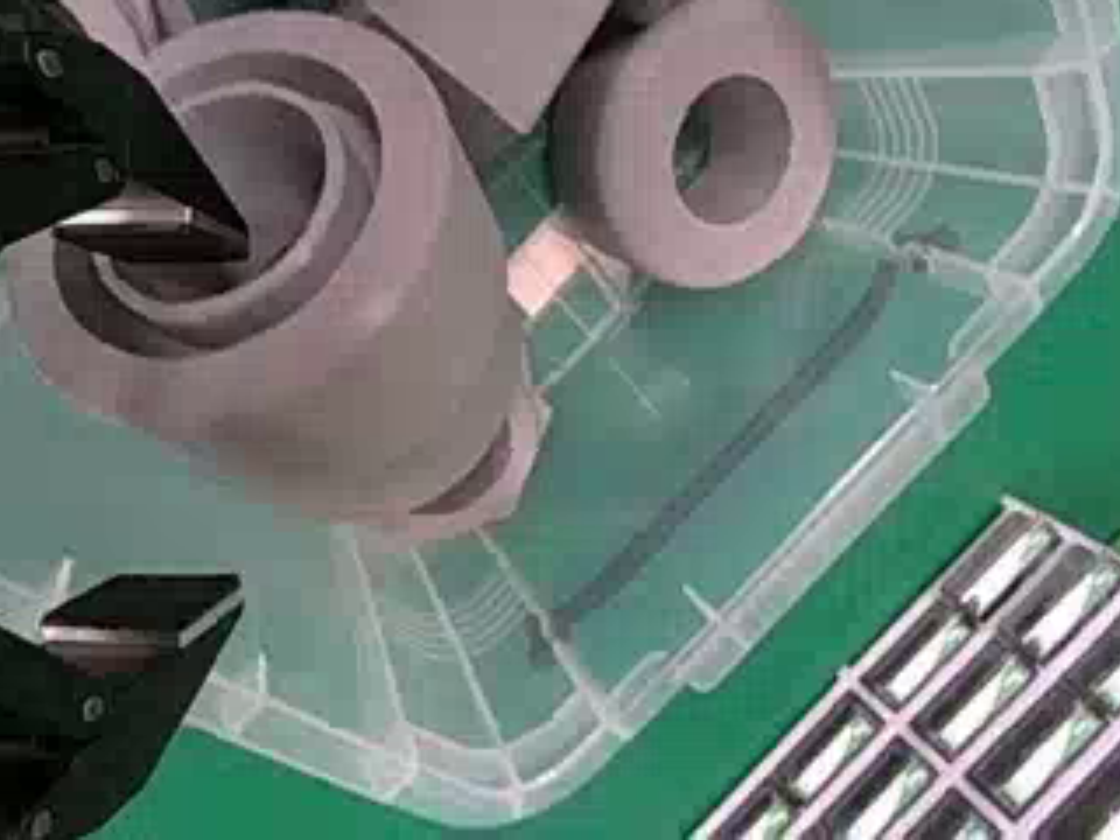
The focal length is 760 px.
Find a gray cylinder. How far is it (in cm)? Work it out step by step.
Pixel: (327, 376)
Edge pixels: (185, 446), (433, 90)
Size in the image = √((433 - 185)² + (446 - 90)²) = 434 px
Actual size ≈ 9.4 cm
Depth = focal length · actual size / size in the image = 760 · 9.4 / 434 = 16.5 cm
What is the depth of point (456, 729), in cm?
22.2
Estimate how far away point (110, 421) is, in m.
0.200
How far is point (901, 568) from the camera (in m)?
0.495
